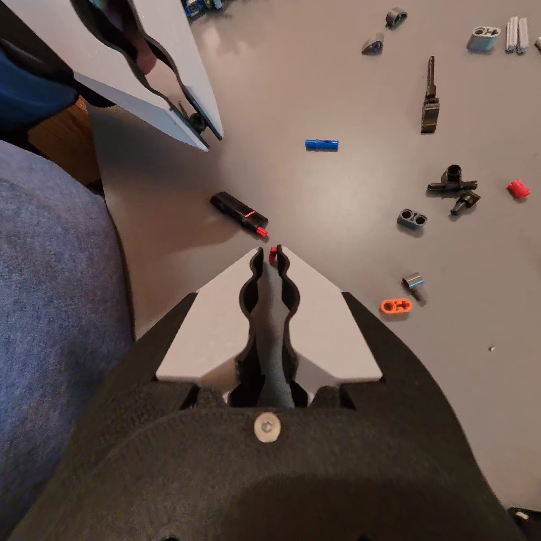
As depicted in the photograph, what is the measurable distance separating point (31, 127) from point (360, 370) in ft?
1.35

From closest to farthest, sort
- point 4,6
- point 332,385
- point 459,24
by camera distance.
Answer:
point 332,385
point 4,6
point 459,24

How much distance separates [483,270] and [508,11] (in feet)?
0.60

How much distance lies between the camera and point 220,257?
172 millimetres

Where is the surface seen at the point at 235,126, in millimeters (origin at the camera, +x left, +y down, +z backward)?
(31, -124, -197)

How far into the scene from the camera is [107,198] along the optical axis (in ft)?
0.72

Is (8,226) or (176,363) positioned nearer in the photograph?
(176,363)

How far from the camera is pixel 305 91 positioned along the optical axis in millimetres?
185

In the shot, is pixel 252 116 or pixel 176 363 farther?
pixel 252 116

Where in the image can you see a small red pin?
(272, 254)

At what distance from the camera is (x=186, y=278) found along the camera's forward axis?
176 mm

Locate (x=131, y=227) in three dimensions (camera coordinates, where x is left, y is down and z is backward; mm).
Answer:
(124, -38, -203)

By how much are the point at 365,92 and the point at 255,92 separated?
0.09m

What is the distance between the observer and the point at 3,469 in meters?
0.10

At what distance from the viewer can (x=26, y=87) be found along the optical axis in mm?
196

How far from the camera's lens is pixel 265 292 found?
0.512 feet

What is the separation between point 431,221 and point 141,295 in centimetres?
21.3

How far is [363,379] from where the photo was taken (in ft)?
0.21
